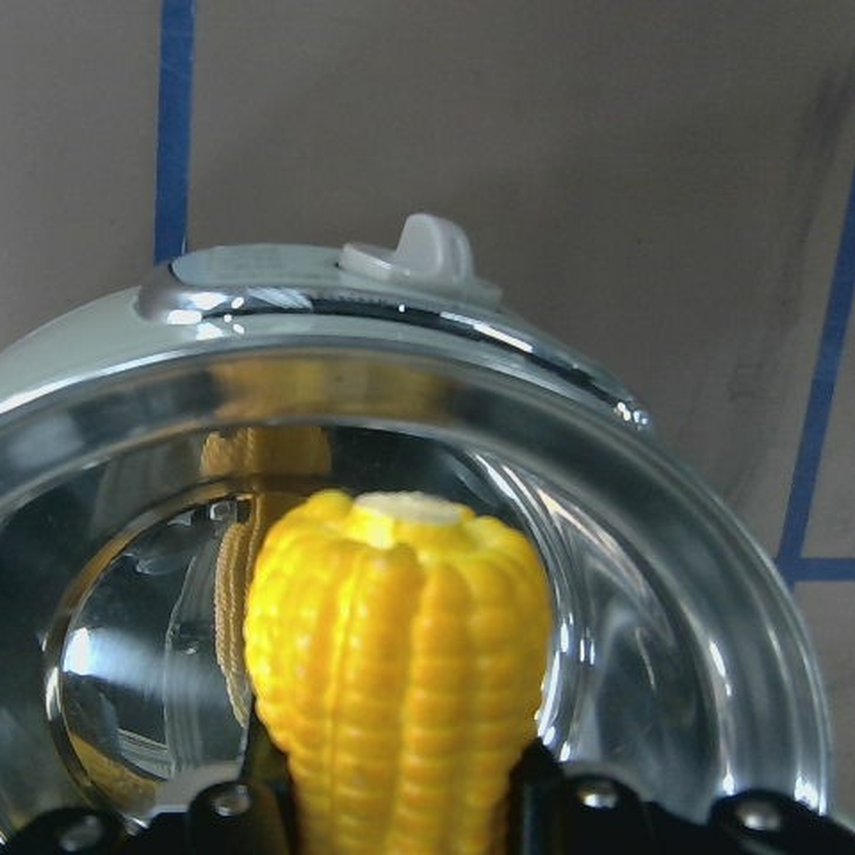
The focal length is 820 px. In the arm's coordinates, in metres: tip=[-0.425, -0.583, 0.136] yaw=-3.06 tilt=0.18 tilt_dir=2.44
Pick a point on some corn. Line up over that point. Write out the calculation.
Corn: at (399, 627)
Where the gripper would land: (378, 725)
Offset right in the picture ≈ -0.003 m
Offset up in the picture ≈ 0.037 m
Picture right, in the arm's axes = (cos(yaw), sin(yaw)) = (cos(-3.06), sin(-3.06)) = (-0.997, -0.082)
Picture up, in the arm's axes = (-sin(yaw), cos(yaw)) = (0.082, -0.997)
Move = offset right * picture right + offset up * picture up = -0.003 * (-0.997, -0.082) + 0.037 * (0.082, -0.997) = (0.006, -0.037) m
Goal = tip + move = (-0.425, -0.583) + (0.006, -0.037) = (-0.419, -0.620) m
Length of the move = sqrt(0.006^2 + (-0.037)^2) = 0.037 m
Already lined up (within 0.02 m)? 0.037 >= 0.02, so no
